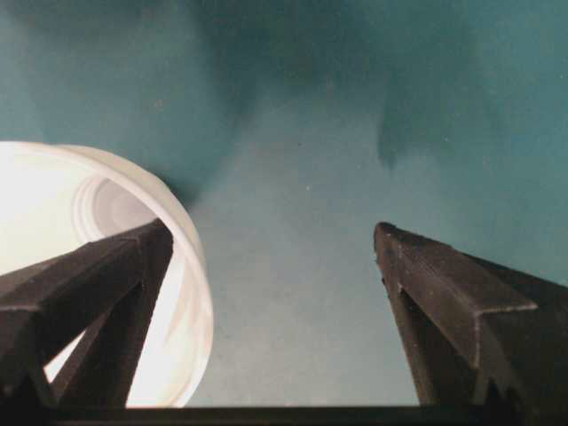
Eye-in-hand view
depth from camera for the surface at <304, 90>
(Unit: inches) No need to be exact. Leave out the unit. 7
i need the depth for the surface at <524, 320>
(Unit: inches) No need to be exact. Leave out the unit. 3
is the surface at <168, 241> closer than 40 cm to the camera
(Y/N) Y.
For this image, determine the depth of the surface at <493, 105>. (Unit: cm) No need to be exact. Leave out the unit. 19
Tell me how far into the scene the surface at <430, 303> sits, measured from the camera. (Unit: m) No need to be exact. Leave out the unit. 0.12
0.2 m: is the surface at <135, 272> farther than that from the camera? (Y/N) N.
